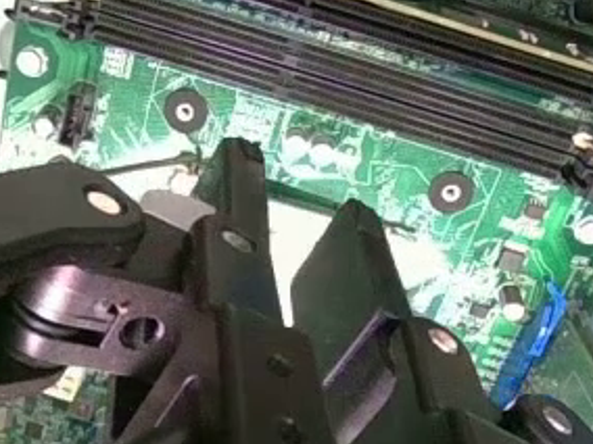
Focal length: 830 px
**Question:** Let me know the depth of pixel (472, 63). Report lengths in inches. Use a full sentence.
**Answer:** The camera is separated from pixel (472, 63) by 8.5 inches.

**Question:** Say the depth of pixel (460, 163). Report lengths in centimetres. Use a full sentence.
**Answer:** The distance between the lens and pixel (460, 163) is 22.8 centimetres.

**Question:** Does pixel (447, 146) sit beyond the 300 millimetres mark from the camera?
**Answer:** no

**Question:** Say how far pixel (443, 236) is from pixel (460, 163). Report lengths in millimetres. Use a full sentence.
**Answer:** The straight-line distance between pixel (443, 236) and pixel (460, 163) is 21 millimetres.

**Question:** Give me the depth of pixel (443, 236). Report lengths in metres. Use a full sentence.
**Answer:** Pixel (443, 236) is at a depth of 0.235 metres.

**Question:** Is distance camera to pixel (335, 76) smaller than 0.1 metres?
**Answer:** no

